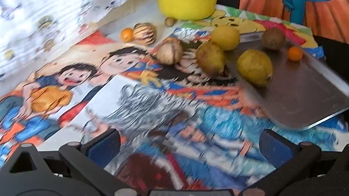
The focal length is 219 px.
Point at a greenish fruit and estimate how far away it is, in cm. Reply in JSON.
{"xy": [210, 58], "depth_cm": 35.9}
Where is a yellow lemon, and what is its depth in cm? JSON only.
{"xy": [225, 37], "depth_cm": 44.1}
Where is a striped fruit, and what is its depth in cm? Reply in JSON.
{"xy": [144, 33], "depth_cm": 44.3}
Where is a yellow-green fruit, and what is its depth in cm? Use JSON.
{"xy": [255, 67], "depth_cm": 33.5}
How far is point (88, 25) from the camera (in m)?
0.416
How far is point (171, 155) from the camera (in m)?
0.221
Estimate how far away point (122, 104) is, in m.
0.294
